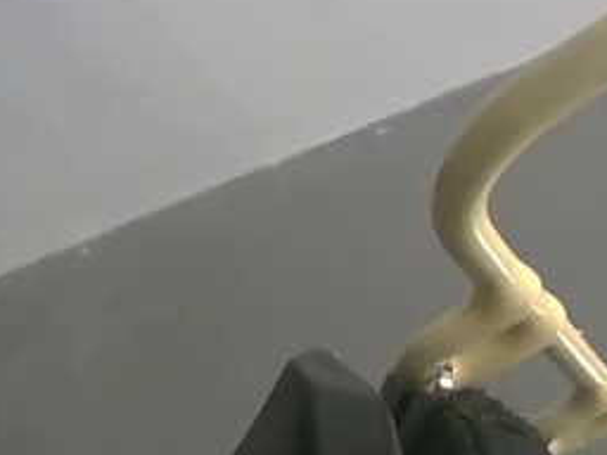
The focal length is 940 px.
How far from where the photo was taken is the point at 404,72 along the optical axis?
2.766ft

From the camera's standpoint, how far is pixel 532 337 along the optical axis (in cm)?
9.3

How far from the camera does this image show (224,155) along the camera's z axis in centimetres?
87.0

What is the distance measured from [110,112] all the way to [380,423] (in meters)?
0.75

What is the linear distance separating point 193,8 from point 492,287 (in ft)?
2.25

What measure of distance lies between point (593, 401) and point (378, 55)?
0.73 metres

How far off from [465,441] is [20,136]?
0.77 meters

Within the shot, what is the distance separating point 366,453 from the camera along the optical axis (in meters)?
0.07

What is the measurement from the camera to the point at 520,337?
93 millimetres

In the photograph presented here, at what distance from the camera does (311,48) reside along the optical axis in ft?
2.64

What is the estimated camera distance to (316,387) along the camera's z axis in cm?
7.9

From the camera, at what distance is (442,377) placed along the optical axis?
9.5 centimetres

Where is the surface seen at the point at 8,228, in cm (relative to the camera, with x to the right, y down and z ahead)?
(-27.5, 0.3, 87.0)

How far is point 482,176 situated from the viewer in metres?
0.09

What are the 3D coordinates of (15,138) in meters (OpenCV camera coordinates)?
(-0.243, -0.073, 0.797)

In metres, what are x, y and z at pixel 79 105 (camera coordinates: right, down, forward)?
(-0.186, -0.099, 0.788)

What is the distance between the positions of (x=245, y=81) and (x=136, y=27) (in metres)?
0.11
